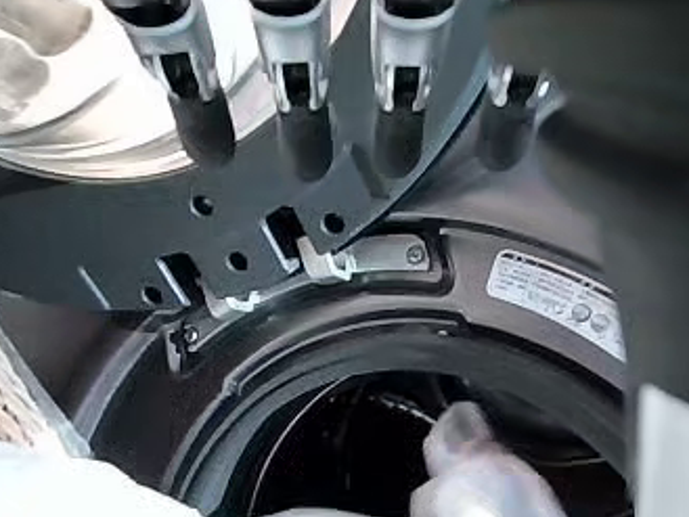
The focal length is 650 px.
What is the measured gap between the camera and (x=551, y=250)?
323mm

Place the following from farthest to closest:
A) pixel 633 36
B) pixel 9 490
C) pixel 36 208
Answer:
pixel 36 208, pixel 9 490, pixel 633 36

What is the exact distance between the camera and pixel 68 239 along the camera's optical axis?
0.338 metres

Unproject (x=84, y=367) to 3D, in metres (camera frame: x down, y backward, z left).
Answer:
(0.068, -0.403, 0.164)

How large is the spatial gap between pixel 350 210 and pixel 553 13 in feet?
0.820

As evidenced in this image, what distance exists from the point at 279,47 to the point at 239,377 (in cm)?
28.2

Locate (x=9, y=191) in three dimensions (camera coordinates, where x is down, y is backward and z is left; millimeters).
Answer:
(-34, -331, 169)

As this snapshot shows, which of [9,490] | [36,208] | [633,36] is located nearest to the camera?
[633,36]

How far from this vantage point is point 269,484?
18.77 inches

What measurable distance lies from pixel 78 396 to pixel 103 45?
0.239 metres

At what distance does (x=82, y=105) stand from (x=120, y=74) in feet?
0.060

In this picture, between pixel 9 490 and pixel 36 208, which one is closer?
pixel 9 490

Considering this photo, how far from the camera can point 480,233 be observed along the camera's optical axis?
0.340m

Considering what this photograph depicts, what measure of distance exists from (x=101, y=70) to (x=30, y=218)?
122 millimetres

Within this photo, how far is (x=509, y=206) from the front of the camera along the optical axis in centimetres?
33.2

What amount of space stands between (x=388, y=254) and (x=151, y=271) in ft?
0.416

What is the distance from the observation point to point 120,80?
9.98 inches

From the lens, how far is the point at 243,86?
11.33 inches

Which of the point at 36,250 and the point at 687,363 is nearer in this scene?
the point at 687,363

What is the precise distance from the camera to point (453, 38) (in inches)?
10.83

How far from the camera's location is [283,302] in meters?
0.383

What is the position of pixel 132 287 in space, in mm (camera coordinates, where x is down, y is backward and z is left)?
(15, -349, 114)

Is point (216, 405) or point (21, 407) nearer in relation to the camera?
point (21, 407)
